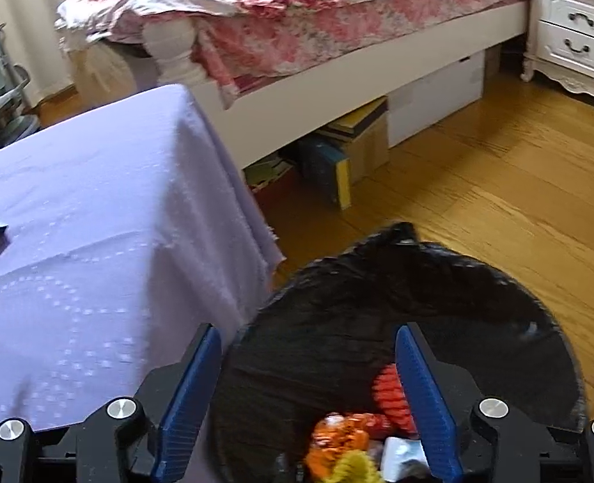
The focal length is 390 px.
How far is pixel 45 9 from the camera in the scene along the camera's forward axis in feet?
6.54

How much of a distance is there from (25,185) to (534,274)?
3.272ft

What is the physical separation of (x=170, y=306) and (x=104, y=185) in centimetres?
11.4

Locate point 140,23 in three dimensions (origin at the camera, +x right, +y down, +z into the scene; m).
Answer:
(-0.279, -0.381, 0.579)

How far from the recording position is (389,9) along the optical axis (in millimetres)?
889

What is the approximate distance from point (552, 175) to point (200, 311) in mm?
1238

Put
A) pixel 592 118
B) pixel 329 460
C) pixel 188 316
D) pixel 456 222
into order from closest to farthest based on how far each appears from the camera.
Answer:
1. pixel 188 316
2. pixel 329 460
3. pixel 456 222
4. pixel 592 118

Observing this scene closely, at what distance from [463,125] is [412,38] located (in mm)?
465

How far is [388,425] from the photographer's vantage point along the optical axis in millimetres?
316

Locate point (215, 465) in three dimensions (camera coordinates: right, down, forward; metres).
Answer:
(-0.056, 0.151, 0.231)

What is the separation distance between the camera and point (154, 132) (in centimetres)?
30.3

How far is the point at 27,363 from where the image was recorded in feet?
0.51

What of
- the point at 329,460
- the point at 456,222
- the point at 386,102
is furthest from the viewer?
the point at 386,102

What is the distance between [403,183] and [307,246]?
36.5 centimetres

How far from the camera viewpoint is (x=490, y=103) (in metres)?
1.43

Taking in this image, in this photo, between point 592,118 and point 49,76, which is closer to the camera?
point 592,118

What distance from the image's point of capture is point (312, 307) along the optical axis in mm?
342

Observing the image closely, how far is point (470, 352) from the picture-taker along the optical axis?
1.021 ft

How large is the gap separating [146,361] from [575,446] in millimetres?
159

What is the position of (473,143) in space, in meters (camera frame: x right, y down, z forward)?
(0.609, -0.338, 1.239)

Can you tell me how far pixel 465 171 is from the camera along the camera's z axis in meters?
1.14

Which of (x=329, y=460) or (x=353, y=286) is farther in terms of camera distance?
(x=353, y=286)
